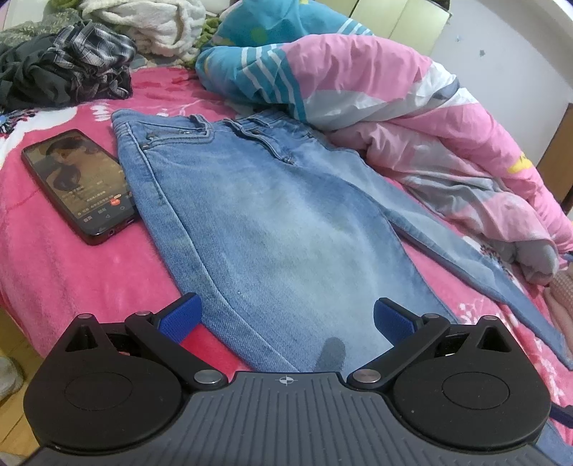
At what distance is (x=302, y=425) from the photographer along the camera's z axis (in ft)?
0.156

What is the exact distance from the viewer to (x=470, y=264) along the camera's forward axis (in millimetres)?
351

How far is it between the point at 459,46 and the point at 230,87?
2371 millimetres

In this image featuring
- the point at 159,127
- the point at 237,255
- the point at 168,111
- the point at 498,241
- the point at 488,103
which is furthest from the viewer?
the point at 488,103

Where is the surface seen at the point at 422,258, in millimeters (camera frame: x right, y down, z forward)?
(165, 25, 302)

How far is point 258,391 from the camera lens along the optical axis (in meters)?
0.058

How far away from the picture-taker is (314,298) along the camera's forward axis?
17.5cm

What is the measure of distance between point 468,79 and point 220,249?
257.8cm

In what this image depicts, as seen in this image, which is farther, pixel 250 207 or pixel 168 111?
pixel 168 111

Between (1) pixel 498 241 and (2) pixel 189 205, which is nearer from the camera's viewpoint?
(2) pixel 189 205

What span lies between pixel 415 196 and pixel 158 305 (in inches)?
20.45

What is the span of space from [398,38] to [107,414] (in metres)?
2.199

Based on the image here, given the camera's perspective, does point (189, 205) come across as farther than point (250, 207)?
No

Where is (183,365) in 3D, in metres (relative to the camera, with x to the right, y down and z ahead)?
(-0.029, 0.035, 0.066)

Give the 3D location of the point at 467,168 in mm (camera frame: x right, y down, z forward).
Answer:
(386, -149, 472)

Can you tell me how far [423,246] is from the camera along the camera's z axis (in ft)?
1.027

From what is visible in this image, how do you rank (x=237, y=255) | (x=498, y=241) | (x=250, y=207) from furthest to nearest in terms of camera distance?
(x=498, y=241) → (x=250, y=207) → (x=237, y=255)

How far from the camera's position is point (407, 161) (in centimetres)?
48.0

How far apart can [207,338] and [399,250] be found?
0.630 ft

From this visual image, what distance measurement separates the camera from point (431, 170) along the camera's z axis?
0.486 metres

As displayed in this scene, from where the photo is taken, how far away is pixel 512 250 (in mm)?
504

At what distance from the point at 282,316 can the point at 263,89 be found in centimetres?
37.7

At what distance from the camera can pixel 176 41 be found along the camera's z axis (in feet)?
1.583
